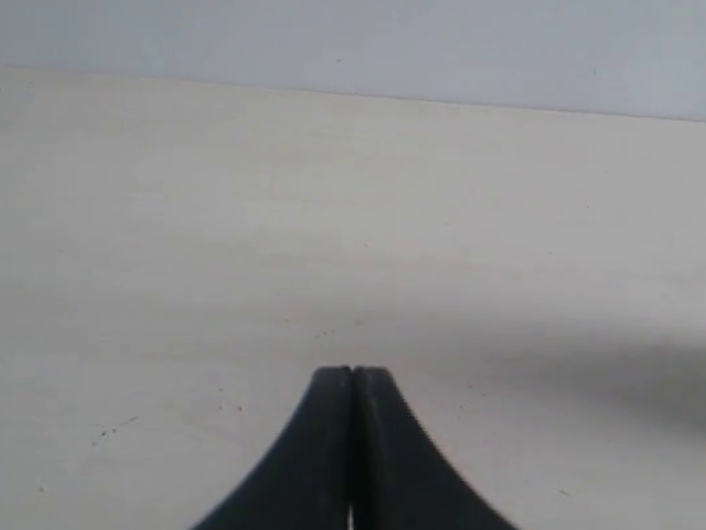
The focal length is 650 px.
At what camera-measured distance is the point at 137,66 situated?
0.65 m

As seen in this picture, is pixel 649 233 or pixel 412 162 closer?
pixel 649 233

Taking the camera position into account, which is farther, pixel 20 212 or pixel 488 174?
pixel 488 174

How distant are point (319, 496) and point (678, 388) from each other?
347mm

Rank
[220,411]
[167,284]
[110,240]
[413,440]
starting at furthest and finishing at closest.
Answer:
[110,240] → [167,284] → [220,411] → [413,440]

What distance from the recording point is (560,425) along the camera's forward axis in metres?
0.34

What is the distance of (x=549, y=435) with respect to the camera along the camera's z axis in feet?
1.10

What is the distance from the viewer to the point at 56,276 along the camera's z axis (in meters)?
0.41

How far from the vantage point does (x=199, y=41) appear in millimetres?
627

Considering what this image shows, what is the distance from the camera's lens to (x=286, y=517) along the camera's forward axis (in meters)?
0.07

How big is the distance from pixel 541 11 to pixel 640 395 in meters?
0.39

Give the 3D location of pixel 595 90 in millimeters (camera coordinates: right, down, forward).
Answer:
(241, -174, 649)

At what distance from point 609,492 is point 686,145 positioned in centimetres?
42.0

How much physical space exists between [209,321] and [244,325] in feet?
0.07

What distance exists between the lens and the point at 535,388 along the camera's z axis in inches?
14.13

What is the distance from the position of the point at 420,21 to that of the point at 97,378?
0.44 meters

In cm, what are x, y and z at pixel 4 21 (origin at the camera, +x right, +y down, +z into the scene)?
(-33.4, -23.3, 62.2)

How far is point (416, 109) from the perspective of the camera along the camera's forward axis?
2.103 ft

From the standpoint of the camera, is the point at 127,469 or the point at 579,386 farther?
the point at 579,386

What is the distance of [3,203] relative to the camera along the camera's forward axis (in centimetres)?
46.4

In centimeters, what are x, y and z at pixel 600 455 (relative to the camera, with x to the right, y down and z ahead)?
(12.2, 9.3, 32.8)

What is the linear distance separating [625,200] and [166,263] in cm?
35.9

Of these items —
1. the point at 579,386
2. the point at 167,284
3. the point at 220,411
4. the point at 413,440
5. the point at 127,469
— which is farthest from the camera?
the point at 167,284
